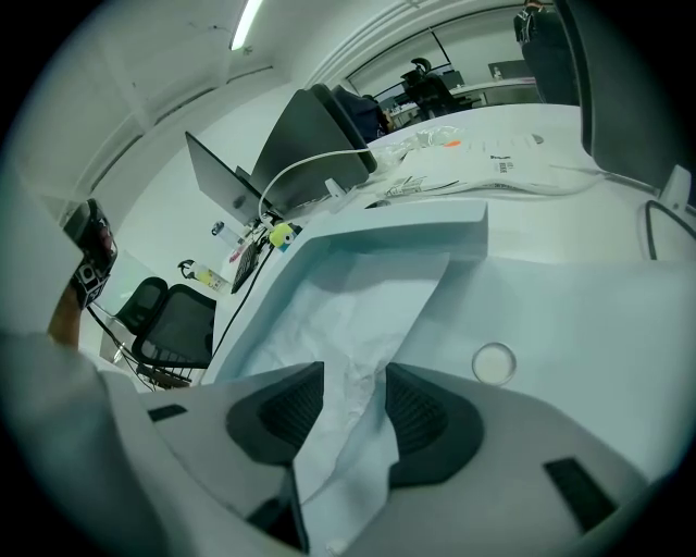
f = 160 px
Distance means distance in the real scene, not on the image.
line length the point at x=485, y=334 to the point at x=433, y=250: 8.2 cm
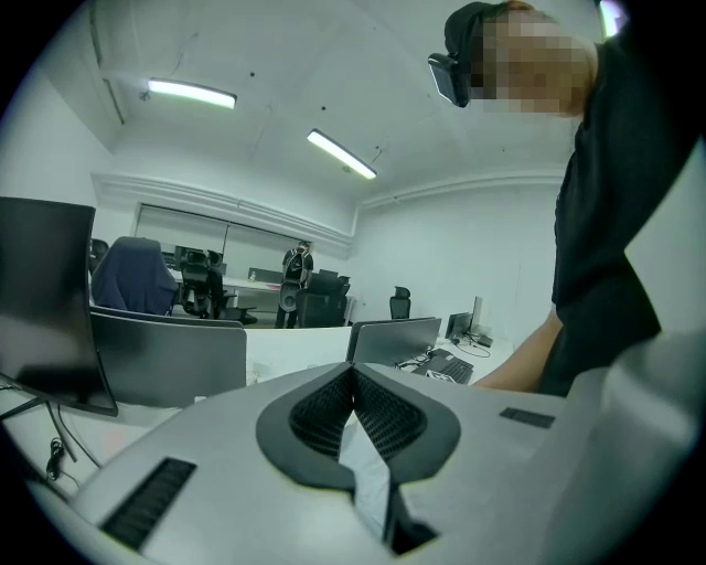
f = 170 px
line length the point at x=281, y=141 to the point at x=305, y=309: 310.0 cm
